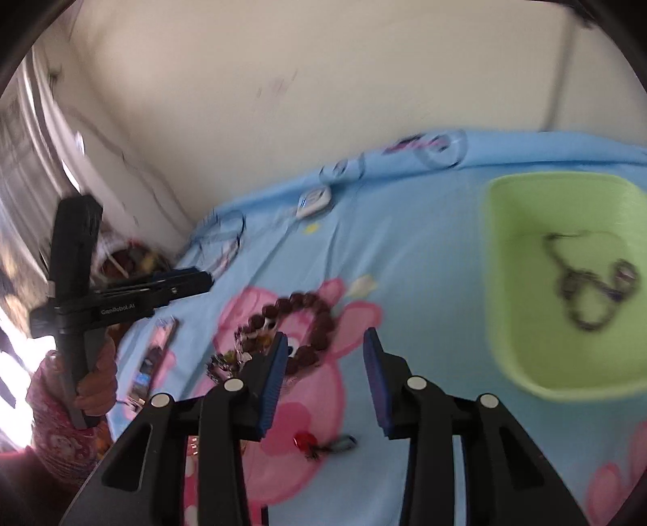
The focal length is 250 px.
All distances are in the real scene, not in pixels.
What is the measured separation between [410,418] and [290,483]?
0.125m

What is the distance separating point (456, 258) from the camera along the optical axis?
0.191 meters

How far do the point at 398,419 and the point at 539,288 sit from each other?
0.147 metres

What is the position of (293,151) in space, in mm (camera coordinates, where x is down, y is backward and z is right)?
(-227, -408, -58)

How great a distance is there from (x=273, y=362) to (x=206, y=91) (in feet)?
1.683

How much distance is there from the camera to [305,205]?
0.388m

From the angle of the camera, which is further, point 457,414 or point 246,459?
point 246,459

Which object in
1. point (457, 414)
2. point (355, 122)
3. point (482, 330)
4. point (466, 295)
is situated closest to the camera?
point (457, 414)

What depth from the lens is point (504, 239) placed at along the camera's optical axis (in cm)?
15.8

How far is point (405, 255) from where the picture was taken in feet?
0.732

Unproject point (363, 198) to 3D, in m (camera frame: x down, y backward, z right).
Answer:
(-0.109, -0.333, 0.053)

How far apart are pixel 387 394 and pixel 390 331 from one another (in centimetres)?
10.8

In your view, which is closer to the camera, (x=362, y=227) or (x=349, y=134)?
(x=362, y=227)

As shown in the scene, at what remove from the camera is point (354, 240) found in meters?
0.278

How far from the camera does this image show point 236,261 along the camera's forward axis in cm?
39.5

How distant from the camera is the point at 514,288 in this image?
14.0 cm

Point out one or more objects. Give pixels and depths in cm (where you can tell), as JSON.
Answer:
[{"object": "brown bracelet", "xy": [307, 319]}, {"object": "small red charm", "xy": [303, 438], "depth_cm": 14.3}, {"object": "purple bead necklace", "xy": [586, 291]}]

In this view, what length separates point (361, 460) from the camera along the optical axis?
0.121 metres
